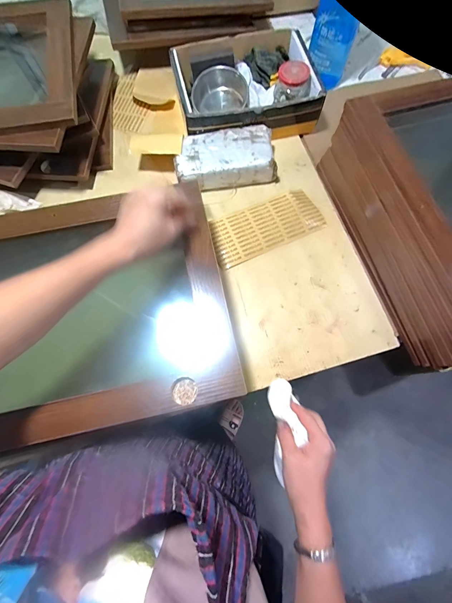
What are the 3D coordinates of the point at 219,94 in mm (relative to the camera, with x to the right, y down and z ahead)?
(-15, -479, 651)

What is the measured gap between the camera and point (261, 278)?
56.2cm

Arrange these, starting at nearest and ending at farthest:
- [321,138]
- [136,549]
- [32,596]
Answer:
[32,596]
[136,549]
[321,138]

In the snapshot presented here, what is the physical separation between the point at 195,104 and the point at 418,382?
1448 mm

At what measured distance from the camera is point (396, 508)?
1.239 metres

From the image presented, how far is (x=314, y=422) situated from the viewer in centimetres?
39.6

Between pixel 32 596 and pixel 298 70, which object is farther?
pixel 298 70

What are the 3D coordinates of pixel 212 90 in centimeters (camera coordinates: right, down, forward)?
(-3.2, -49.8, 66.2)

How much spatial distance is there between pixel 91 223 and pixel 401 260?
0.518 m

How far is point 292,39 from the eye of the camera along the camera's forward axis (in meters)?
0.645

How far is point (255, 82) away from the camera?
2.131ft

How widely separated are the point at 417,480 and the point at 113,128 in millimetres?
1786

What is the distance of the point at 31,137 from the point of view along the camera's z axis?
0.517 metres

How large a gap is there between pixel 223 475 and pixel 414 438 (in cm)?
131.0

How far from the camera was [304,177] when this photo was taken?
64.3cm

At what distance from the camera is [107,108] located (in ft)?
2.213

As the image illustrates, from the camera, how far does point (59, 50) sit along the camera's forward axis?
1.761ft

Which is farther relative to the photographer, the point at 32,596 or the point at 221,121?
the point at 221,121

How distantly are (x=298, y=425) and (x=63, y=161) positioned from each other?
0.705 meters

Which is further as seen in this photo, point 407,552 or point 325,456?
point 407,552

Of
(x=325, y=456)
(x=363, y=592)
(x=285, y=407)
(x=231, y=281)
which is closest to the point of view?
(x=325, y=456)

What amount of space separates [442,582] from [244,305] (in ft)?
5.141

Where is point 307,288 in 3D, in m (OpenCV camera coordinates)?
(0.161, -0.025, 0.555)
